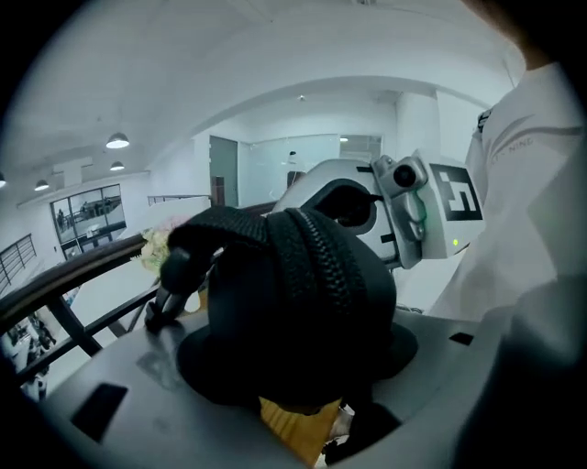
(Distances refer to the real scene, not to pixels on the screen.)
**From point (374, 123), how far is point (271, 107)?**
2.55 meters

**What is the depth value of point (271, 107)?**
2.81 meters

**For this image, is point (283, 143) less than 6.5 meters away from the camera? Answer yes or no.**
yes

